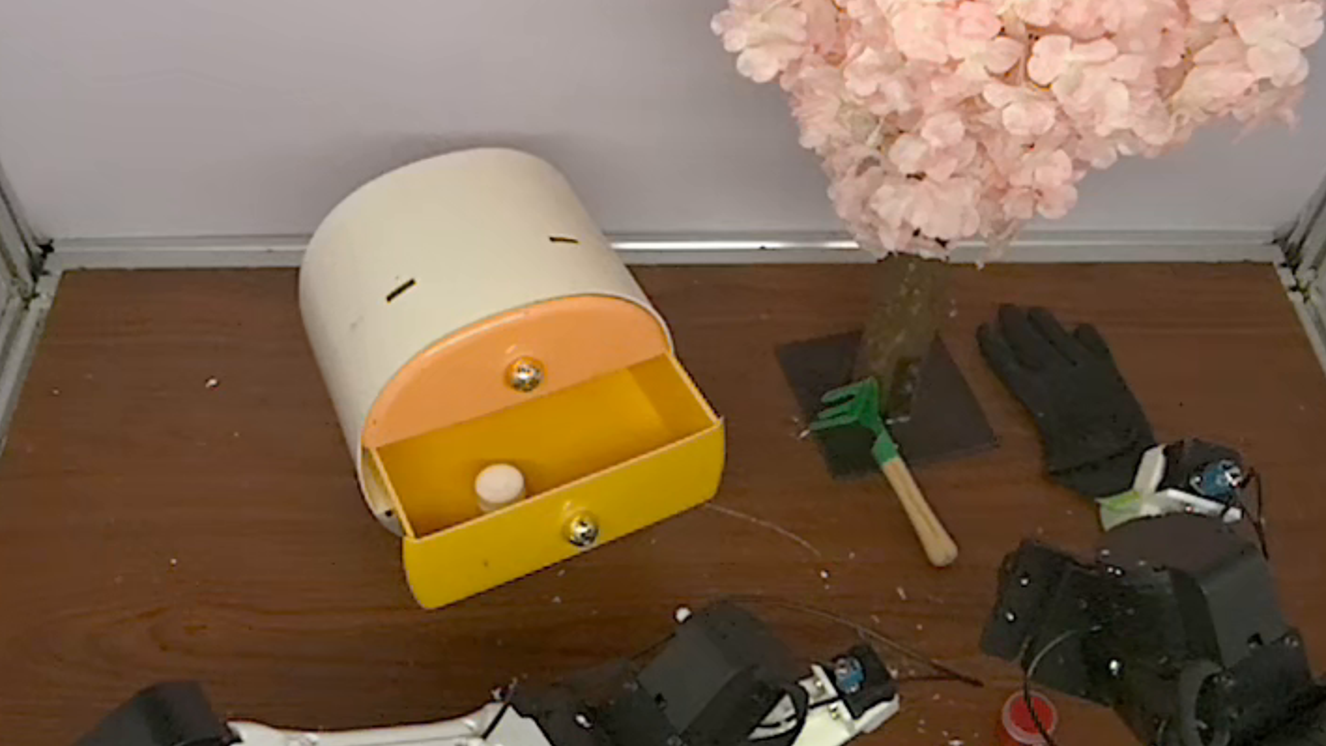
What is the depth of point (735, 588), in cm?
102.8
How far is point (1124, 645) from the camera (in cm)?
60.4
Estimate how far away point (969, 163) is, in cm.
84.2
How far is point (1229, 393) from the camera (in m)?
1.12
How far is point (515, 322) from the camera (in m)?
0.84
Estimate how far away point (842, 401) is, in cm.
105.7
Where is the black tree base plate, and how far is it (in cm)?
(937, 416), 110.5 cm
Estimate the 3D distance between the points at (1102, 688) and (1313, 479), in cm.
52.1
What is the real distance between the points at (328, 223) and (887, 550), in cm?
48.1
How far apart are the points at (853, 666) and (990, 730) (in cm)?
24.8
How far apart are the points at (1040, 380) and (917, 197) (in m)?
0.36
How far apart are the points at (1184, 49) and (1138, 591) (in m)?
0.31
